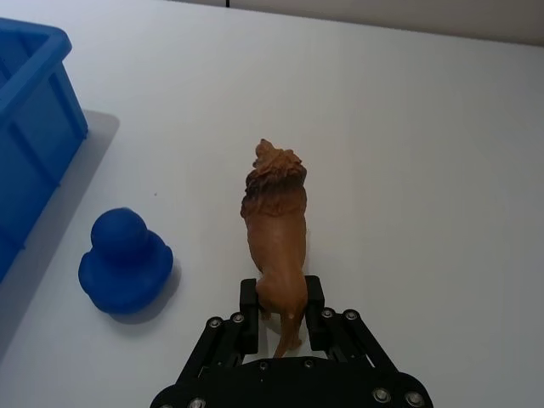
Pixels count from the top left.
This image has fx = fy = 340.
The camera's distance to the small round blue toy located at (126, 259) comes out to 17cm.
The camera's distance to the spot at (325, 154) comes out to 27cm.
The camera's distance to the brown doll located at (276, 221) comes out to 17cm.
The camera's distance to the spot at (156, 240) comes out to 19cm.
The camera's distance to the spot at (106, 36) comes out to 34cm.
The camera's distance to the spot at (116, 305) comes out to 17cm.
